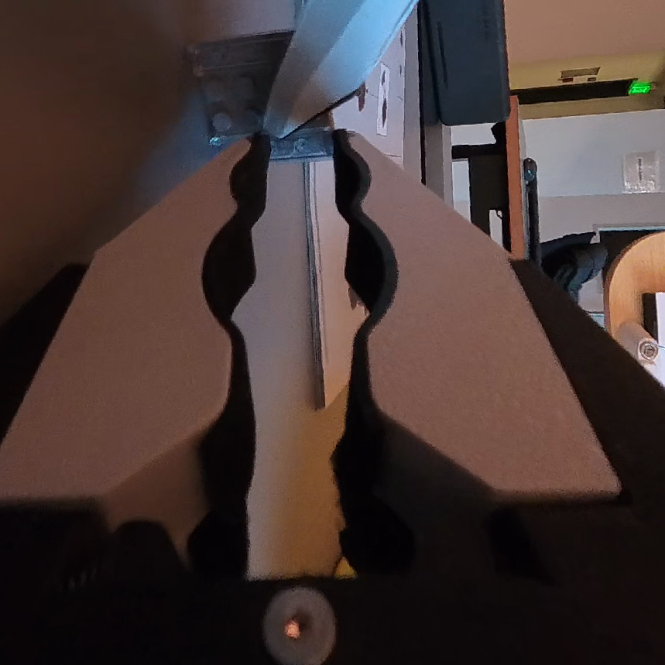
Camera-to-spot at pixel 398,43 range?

34.0 centimeters

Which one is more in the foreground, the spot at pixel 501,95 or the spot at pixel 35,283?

the spot at pixel 35,283

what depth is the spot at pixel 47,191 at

10.1 centimeters

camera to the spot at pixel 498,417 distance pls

7.7 centimeters

